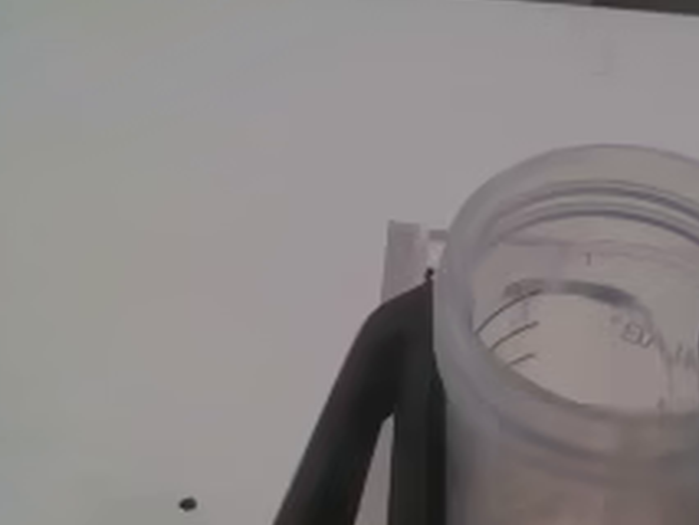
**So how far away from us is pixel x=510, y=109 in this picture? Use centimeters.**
27.5

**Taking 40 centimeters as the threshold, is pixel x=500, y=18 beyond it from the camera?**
No.

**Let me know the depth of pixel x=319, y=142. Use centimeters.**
26.6

